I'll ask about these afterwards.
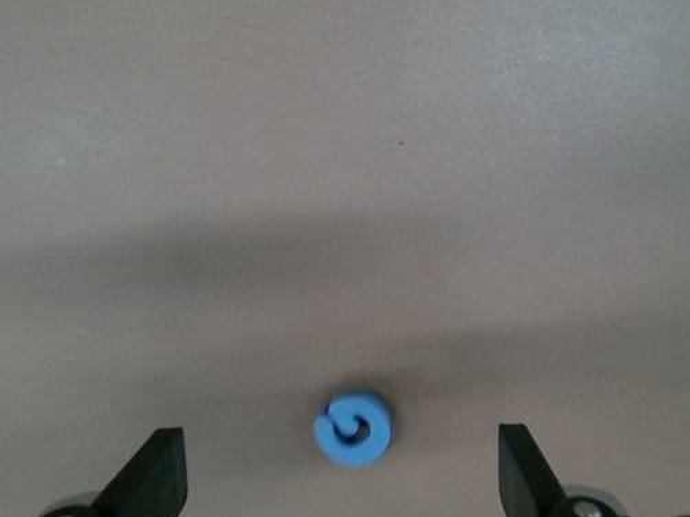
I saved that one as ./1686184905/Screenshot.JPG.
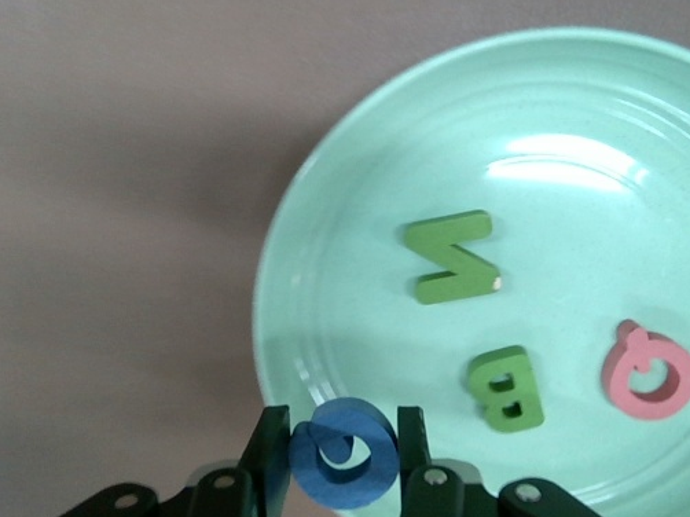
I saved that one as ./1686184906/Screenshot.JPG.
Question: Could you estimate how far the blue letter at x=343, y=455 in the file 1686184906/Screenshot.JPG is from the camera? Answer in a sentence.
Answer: It's roughly 143 millimetres from the lens.

